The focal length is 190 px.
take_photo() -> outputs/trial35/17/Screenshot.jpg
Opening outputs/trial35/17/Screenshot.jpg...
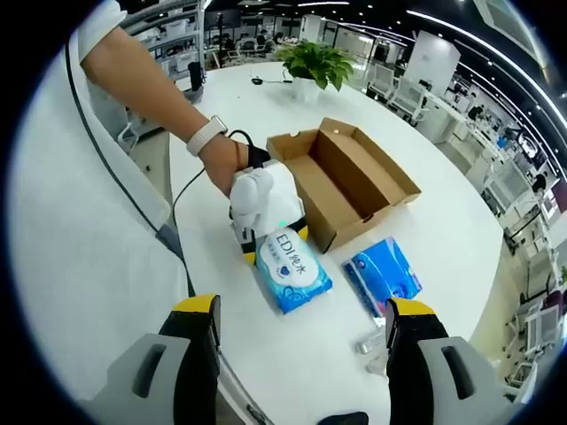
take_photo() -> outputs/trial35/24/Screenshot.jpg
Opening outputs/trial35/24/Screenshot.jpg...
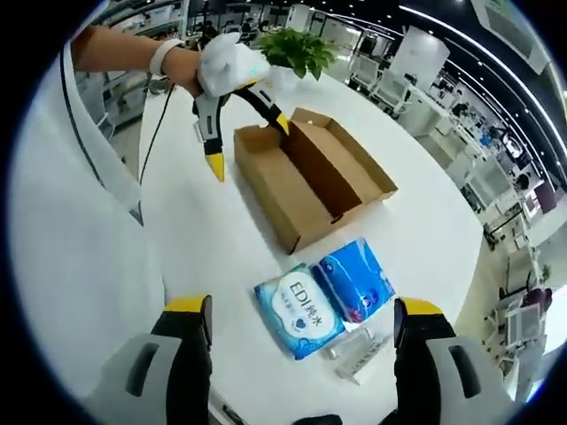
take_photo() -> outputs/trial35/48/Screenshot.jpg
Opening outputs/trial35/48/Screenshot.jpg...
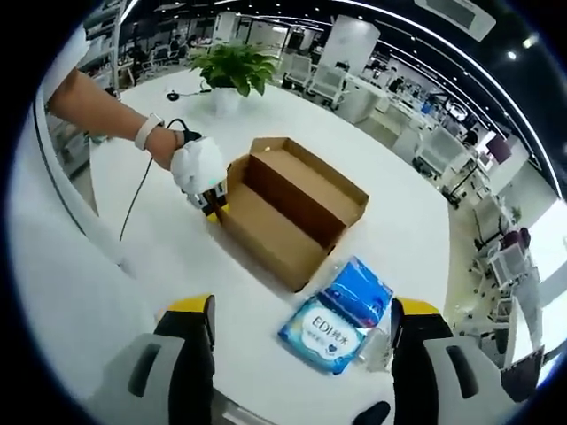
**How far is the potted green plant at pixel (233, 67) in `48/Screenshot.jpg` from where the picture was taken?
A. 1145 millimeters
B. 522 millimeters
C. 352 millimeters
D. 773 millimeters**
B.

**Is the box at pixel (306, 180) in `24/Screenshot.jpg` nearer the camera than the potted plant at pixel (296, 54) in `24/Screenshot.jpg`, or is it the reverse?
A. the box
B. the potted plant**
A.

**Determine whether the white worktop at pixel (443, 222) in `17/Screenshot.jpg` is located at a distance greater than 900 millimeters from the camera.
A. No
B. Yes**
A.

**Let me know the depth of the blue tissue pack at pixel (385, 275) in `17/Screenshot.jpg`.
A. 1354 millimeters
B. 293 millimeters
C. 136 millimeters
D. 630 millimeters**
B.

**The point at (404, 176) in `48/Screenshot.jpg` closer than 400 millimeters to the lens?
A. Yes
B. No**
B.

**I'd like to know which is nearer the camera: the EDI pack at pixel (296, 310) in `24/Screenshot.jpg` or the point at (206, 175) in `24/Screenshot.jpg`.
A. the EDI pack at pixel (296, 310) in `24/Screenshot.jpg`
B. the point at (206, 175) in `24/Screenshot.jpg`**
A.

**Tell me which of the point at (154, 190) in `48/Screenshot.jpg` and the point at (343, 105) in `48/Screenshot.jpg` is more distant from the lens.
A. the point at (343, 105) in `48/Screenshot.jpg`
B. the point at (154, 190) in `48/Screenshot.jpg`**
A.

